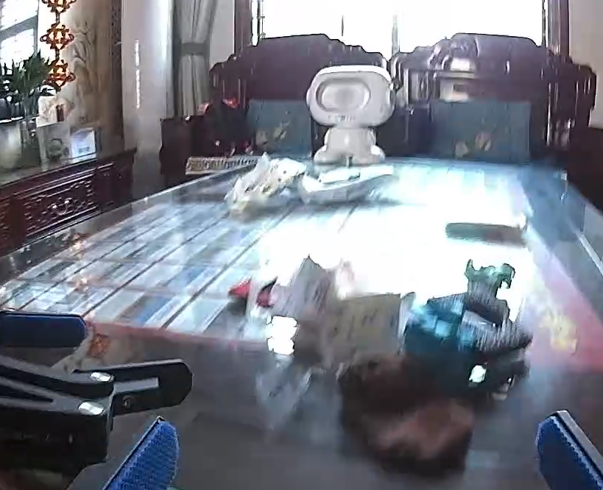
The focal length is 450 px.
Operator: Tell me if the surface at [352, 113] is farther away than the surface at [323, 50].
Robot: no
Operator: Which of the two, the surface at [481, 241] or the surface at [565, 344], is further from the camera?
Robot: The surface at [481, 241] is the farther one.
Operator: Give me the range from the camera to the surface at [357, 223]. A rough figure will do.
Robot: Approximately 70 centimetres.
